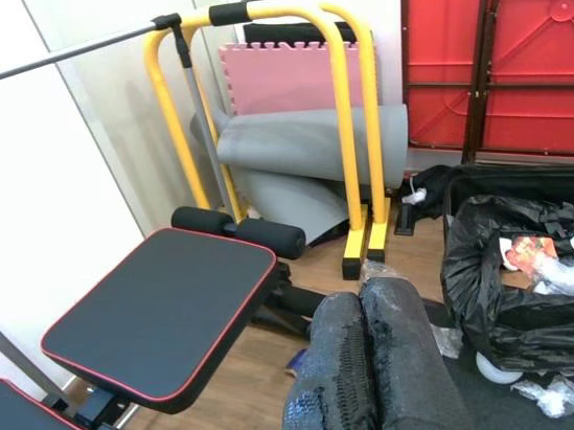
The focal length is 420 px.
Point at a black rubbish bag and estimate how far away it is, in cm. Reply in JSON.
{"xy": [526, 331], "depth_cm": 91.2}
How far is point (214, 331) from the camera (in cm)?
57.2
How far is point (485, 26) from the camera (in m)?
1.120
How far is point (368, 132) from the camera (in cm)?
116.3
